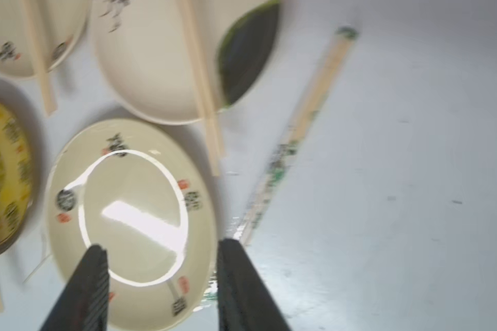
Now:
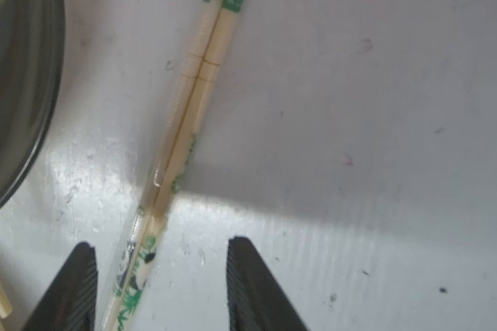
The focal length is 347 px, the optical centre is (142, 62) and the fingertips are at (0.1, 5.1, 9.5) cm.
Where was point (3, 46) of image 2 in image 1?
[241, 42]
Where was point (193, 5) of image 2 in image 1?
[332, 35]
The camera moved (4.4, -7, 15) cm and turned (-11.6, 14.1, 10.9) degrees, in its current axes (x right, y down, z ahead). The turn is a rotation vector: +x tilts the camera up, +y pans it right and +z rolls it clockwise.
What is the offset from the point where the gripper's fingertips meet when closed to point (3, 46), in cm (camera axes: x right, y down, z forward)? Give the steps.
Same point in image 1: (241, 42)
Lens distortion: small
Without the rotation = (241, 42) rotated by (11.6, -14.1, -10.9) degrees = (143, -39)
Disparity in x = 143 - 3 = 140 px
Pixels from centre = 143 - 142 = 1 px
Depth = (focal length × move right - pixels from centre × move ahead) / disparity = (347 × 4.4 - 1 × 15) / 140 = (1526.8 - 15) / 140 = 1511.8 / 140 = 10.8 cm
Right of the camera = (x - centre x) × depth / focal length = (3 - 142) × 10.8 / 347 = -4.3 cm
Down from the camera = (y - centre y) × depth / focal length = (46 - 62) × 10.8 / 347 = -0.5 cm
From the fingertips = (right, down, depth) - fingertips = (-4.3, -0.5, 10.8) - (0.1, 5.1, 9.5) = (-4.4, -5.6, 1.3) cm
Between the fingers? no
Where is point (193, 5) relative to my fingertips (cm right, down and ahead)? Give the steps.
Same point in image 1: (332, 35)
Lens distortion: small
Without the rotation = (332, 35) rotated by (11.6, -14.1, -10.9) degrees = (224, -58)
Disparity in y = -58 - 5 = -63 px
Pixels from centre = -58 - 62 = -120 px
Depth = (focal length × move down - pixels from centre × move ahead) / disparity = (347 × (-7) - (-120) × 15) / (-63) = (-2429 - (-1800)) / (-63) = -629 / (-63) = 10.0 cm
Right of the camera = (x - centre x) × depth / focal length = (193 - 142) × 10.0 / 347 = 1.5 cm
Down from the camera = (y - centre y) × depth / focal length = (5 - 62) × 10.0 / 347 = -1.6 cm
From the fingertips = (right, down, depth) - fingertips = (1.5, -1.6, 10.0) - (0.1, 5.1, 9.5) = (1.4, -6.7, 0.5) cm
Between the fingers? no
